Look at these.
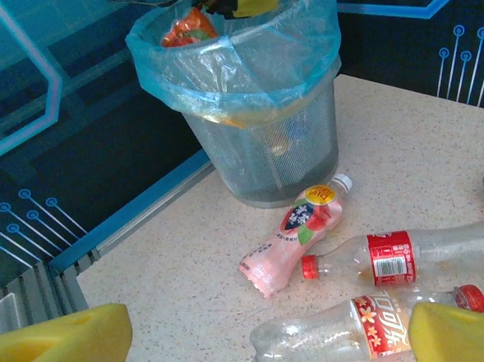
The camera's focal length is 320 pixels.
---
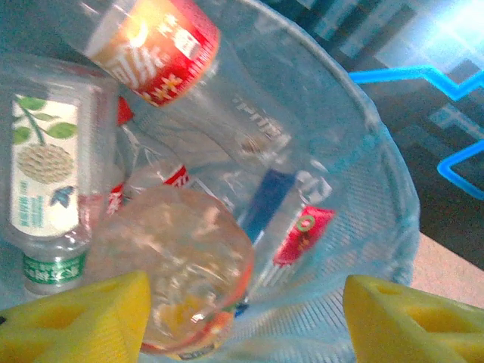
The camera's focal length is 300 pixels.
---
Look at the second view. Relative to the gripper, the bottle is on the left.
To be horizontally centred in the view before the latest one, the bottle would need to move left.
